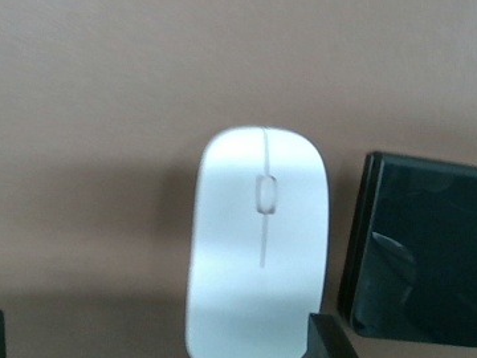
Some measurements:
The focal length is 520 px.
Prompt: To center the gripper on the mouse at pixel (257,267), go left or right?
A) left
B) right
Response: B

Prompt: What forward advance puts the fingertips level with the mouse at pixel (257,267)?
A) 4 inches
B) 1 inch
C) 2 inches
D) 7 inches
Response: C

